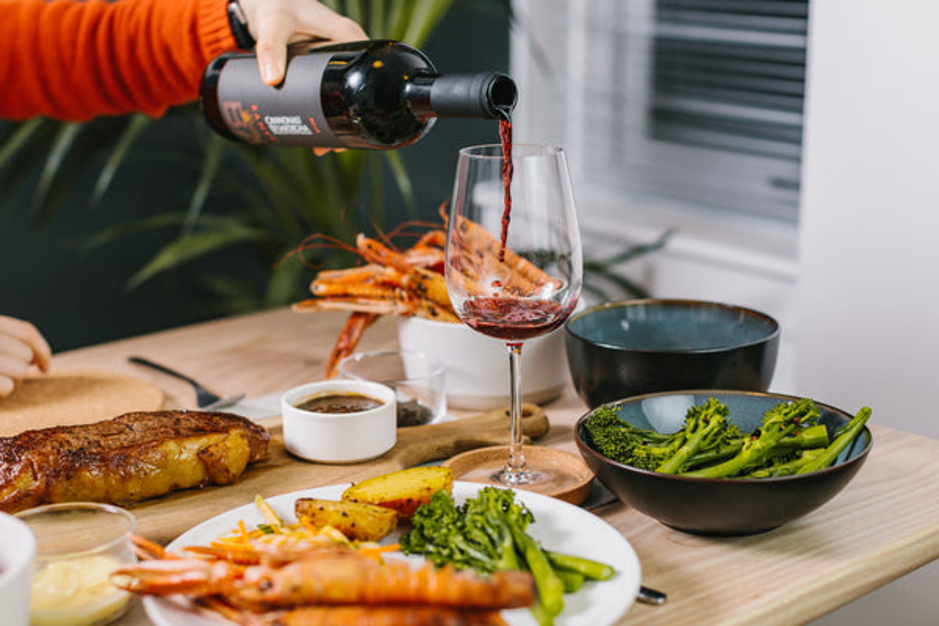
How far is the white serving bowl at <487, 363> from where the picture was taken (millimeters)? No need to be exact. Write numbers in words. One thousand two hundred eighty millimetres.
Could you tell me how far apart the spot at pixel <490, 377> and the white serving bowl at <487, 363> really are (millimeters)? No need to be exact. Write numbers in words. Thirteen millimetres.
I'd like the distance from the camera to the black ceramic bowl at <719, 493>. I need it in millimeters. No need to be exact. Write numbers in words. Nine hundred eighty-nine millimetres.
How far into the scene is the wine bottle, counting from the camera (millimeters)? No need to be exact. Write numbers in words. One thousand one hundred sixty-three millimetres.
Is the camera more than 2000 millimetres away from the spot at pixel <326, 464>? Nope.
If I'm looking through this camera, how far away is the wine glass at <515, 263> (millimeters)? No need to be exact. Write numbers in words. One thousand seventy-four millimetres.
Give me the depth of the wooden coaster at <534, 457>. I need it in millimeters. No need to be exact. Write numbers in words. One thousand one hundred fifty-three millimetres.
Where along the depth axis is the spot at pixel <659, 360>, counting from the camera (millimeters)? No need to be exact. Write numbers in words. One thousand one hundred seventy-two millimetres.
